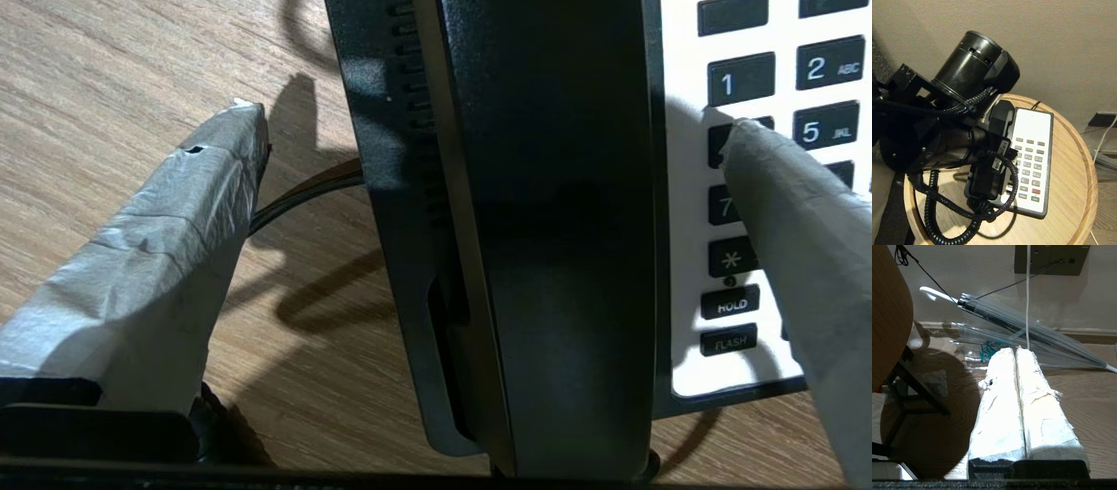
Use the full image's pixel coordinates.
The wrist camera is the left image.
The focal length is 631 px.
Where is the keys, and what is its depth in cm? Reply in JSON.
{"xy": [841, 65], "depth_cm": 13.5}
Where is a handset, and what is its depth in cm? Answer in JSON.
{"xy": [551, 95], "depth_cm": 11.3}
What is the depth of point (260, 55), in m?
0.181
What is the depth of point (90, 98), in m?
0.182
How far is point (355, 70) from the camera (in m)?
0.138
